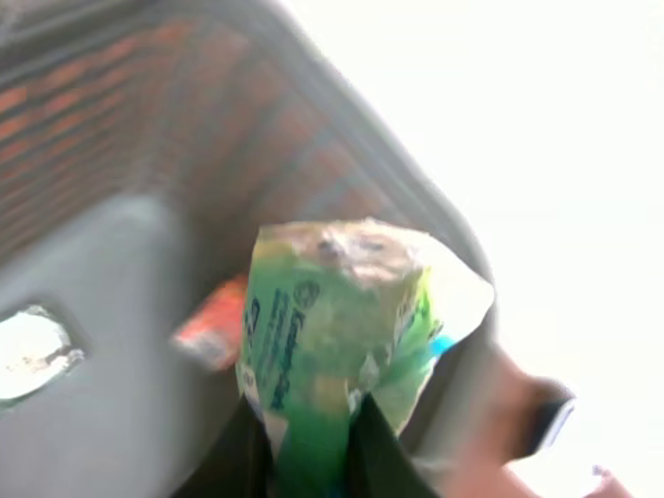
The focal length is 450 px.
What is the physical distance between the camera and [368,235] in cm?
8.9

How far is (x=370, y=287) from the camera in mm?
74

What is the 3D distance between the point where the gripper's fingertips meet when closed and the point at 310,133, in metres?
0.246

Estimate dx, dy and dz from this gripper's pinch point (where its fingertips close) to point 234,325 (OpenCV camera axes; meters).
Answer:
(-0.084, 0.039, 0.326)

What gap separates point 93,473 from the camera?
0.342 metres

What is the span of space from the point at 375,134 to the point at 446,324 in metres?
0.224

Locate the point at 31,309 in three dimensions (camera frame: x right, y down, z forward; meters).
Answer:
(-0.251, 0.050, 0.353)

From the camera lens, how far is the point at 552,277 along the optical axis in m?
0.599

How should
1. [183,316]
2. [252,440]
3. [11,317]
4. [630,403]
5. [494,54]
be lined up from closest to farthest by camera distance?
[252,440], [11,317], [183,316], [494,54], [630,403]

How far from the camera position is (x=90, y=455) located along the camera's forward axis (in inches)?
13.56

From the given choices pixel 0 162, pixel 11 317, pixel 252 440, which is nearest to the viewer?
pixel 252 440

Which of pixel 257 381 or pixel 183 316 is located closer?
pixel 257 381

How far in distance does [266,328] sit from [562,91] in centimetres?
49.0

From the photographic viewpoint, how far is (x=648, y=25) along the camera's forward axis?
0.405 m

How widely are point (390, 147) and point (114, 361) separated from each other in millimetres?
292

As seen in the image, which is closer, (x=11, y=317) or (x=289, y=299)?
(x=289, y=299)

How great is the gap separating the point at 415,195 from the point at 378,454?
0.265 metres

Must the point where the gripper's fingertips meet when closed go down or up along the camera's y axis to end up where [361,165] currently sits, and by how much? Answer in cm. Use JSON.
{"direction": "up", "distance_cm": 9.1}

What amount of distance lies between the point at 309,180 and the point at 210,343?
180 millimetres

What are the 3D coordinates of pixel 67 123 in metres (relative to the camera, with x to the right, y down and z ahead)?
(-0.163, -0.077, 0.262)

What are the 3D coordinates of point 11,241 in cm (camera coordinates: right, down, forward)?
(-24.8, -0.6, 32.5)

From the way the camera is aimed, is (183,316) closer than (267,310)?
No

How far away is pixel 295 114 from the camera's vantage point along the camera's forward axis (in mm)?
309

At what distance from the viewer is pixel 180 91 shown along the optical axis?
0.323 metres

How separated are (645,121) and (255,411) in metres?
0.504

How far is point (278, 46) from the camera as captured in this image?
0.288 metres

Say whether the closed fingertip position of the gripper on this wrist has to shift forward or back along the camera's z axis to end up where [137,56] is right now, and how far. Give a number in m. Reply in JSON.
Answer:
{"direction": "forward", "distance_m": 0.176}
